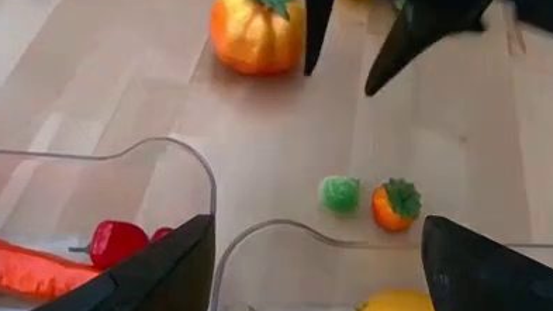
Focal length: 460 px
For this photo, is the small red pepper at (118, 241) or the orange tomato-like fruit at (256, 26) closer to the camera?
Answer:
small red pepper
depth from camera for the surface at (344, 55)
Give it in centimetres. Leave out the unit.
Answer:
40.6
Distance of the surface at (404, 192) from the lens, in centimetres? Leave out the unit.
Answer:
31.1
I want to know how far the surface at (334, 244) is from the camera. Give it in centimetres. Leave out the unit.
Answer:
30.9
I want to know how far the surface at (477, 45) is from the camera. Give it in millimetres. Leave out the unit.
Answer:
427
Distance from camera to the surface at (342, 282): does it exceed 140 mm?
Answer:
Yes.
